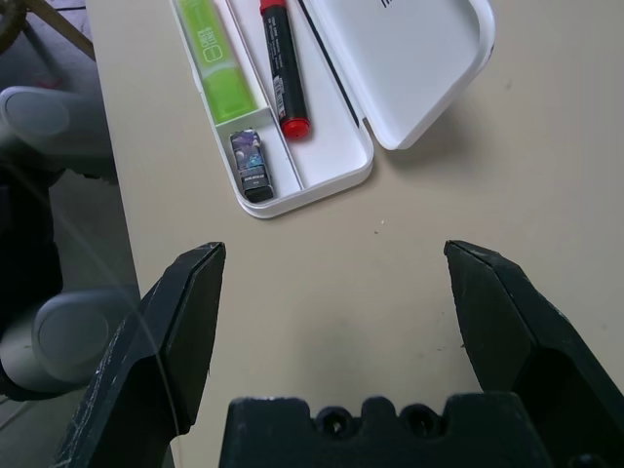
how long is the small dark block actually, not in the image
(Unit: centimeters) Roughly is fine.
4 cm
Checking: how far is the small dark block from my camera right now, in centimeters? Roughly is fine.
23 cm
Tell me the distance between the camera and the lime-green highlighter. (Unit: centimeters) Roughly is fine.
25 cm
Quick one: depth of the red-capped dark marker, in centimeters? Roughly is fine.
24 cm
